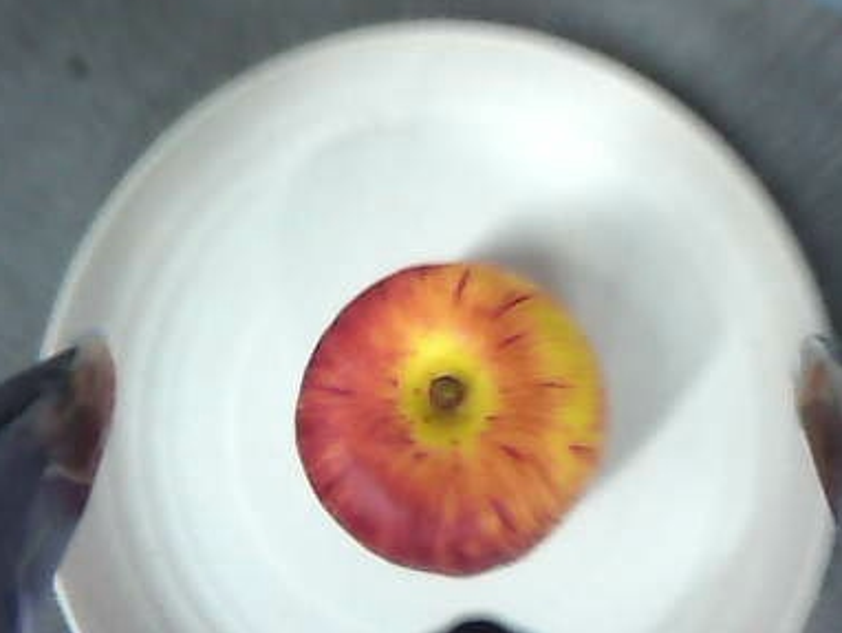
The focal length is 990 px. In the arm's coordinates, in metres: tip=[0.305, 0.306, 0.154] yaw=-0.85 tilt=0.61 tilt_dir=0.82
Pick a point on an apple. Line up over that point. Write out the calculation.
Apple: pixel (446, 411)
Where the gripper would land: (482, 382)
Error right in the picture ≈ -0.007 m
Error up in the picture ≈ -0.005 m
Picture right, in the arm's axes = (cos(yaw), sin(yaw)) = (cos(-0.85), sin(-0.85)) = (0.660, -0.751)
Picture up, in the arm's axes = (-sin(yaw), cos(yaw)) = (0.751, 0.660)
Move = error right × picture right + error up × picture up = -0.007 × (0.660, -0.751) + (-0.005) × (0.751, 0.660) = (-0.008, 0.002) m
New position = tip + move = (0.305, 0.306) + (-0.008, 0.002) = (0.297, 0.308) m
Length of the move = √((-0.008)² + 0.002²) = 0.008 m
Lined up already (within 0.02 m)? 0.008 < 0.02, so yes
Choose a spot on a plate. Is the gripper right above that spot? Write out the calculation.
Plate: pixel (404, 155)
Where the gripper would land: (482, 382)
Error right in the picture ≈ -0.025 m
Error up in the picture ≈ 0.064 m
Picture right, in the arm's axes = (cos(yaw), sin(yaw)) = (cos(-0.85), sin(-0.85)) = (0.660, -0.751)
Picture up, in the arm's axes = (-sin(yaw), cos(yaw)) = (0.751, 0.660)
Move = error right × picture right + error up × picture up = -0.025 × (0.660, -0.751) + 0.064 × (0.751, 0.660) = (0.032, 0.061) m
New position = tip + move = (0.305, 0.306) + (0.032, 0.061) = (0.337, 0.367) m
Length of the move = √(0.032² + 0.061²) = 0.069 m
Lined up (within 0.02 m)? 0.069 ≥ 0.02, so no
